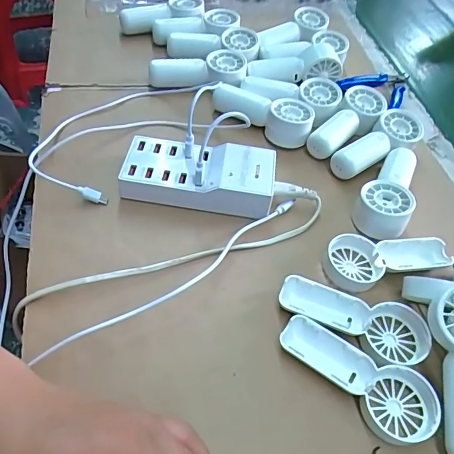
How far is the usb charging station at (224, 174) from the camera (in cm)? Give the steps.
Opposite edges: (122, 163), (274, 186)
Physical span: about 13.8 cm
Span in pixels = sqrt((274 - 122)^2 + (186 - 163)^2) = 154 px
Focal length: about 420 px
Distance = focal length * physical span / span in pixels = 420 * 13.8 / 154 = 37.6 cm
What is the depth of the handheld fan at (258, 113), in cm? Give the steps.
Opposite edges: (213, 107), (311, 128)
Physical span: about 10.8 cm
Span in pixels = sqrt((311 - 213)^2 + (128 - 107)^2) = 100 px
Distance = focal length * physical span / span in pixels = 420 * 10.8 / 100 = 45.4 cm
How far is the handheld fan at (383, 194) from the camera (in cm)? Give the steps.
Opposite edges: (412, 150), (369, 237)
Physical span: about 9.2 cm
Span in pixels = sqrt((412 - 369)^2 + (237 - 150)^2) = 97 px
Distance = focal length * physical span / span in pixels = 420 * 9.2 / 97 = 39.8 cm
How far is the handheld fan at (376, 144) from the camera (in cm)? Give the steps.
Opposite edges: (338, 178), (415, 116)
Physical span: about 10.3 cm
Span in pixels = sqrt((415 - 338)^2 + (178 - 116)^2) = 99 px
Distance = focal length * physical span / span in pixels = 420 * 10.3 / 99 = 43.7 cm
